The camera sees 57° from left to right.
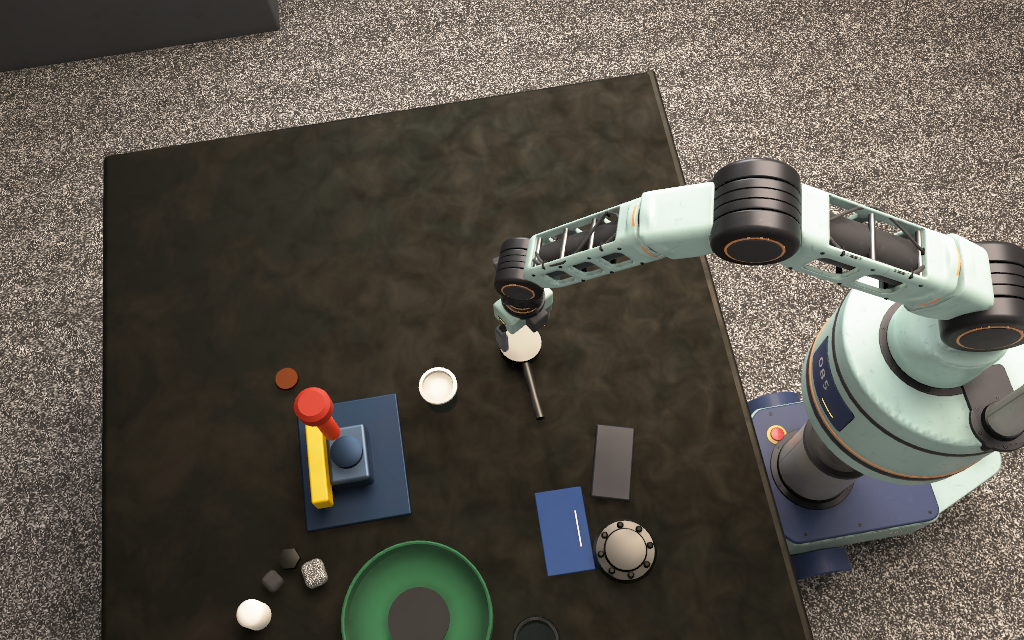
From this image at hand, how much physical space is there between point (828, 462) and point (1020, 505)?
0.81 metres

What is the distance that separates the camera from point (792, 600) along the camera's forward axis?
1515 millimetres

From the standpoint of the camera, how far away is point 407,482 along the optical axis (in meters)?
1.60

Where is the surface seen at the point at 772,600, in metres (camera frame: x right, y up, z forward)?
(0.422, -0.455, 1.516)

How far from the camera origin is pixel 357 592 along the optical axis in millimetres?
1533

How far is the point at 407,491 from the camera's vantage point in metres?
1.59

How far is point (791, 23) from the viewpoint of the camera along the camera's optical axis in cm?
302.6

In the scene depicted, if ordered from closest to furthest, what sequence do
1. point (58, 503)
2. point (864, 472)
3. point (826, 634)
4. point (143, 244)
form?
point (864, 472) → point (143, 244) → point (826, 634) → point (58, 503)

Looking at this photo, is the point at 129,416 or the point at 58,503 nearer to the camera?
the point at 129,416

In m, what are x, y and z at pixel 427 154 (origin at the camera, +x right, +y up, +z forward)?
(-0.168, 0.330, 1.865)

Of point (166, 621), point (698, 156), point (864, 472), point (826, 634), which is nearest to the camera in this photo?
point (166, 621)

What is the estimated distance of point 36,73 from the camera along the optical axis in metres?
3.02

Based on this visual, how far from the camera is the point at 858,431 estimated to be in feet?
5.01

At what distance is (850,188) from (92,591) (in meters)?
2.37

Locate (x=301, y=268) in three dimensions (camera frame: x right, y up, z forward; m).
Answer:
(-0.399, 0.098, 1.773)

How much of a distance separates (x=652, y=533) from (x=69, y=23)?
2430 millimetres

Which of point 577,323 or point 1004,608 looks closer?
point 577,323

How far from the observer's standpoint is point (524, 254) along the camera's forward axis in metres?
1.35

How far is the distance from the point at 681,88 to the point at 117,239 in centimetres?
181.1

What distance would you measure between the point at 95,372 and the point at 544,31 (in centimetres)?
172.2

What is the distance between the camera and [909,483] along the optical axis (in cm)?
161.8

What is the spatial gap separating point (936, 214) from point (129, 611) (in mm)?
2361
